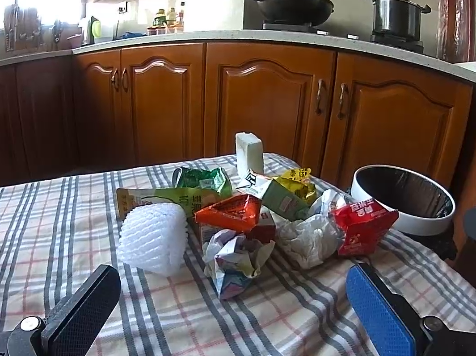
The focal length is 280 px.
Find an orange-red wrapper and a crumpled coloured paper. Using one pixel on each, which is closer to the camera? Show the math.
Orange-red wrapper: at (231, 213), depth ≈ 26.7 cm
Crumpled coloured paper: at (233, 260), depth ≈ 24.1 cm
Compare the depths: 24.1 < 26.7
Closer: crumpled coloured paper
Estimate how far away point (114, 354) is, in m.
0.174
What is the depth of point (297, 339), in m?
0.194
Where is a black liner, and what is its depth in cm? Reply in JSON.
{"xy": [406, 200], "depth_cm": 50.1}
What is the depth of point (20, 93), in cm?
103.4
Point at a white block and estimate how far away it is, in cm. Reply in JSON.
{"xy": [249, 153], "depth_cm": 41.7}
